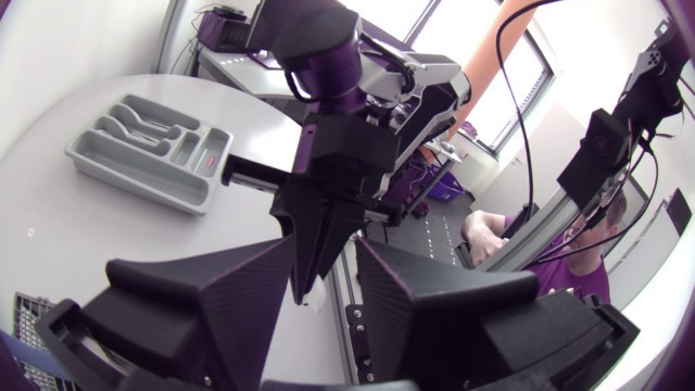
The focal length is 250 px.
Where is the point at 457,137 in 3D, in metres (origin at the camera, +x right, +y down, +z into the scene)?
(1.605, -0.530, 2.981)

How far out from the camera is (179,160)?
18.67 inches

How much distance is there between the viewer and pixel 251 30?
3.294 ft

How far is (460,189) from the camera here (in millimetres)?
2965

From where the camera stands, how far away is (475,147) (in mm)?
3083

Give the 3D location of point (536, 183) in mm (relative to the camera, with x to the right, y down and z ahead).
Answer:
(2599, 76, 2432)

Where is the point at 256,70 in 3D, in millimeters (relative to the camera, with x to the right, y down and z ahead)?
(-430, -573, 1180)

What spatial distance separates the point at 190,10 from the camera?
964 millimetres

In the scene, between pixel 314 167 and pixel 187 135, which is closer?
pixel 314 167

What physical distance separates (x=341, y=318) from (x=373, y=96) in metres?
0.367

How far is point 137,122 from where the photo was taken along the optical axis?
451mm

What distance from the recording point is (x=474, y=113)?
3.003 metres

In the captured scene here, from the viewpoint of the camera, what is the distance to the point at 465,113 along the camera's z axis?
2.108 metres

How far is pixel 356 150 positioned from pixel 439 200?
3.055 meters

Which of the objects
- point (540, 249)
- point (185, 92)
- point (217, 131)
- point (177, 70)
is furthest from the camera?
point (177, 70)

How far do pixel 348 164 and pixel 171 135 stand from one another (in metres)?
0.528

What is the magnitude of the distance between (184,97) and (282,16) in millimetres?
748

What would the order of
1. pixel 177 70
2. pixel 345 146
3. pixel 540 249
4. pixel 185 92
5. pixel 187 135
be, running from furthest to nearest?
1. pixel 177 70
2. pixel 185 92
3. pixel 187 135
4. pixel 540 249
5. pixel 345 146

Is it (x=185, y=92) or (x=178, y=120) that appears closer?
(x=178, y=120)

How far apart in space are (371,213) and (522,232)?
15.9 centimetres

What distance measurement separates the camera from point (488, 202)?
314.3cm

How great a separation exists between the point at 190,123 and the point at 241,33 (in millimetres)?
916

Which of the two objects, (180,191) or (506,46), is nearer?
(180,191)
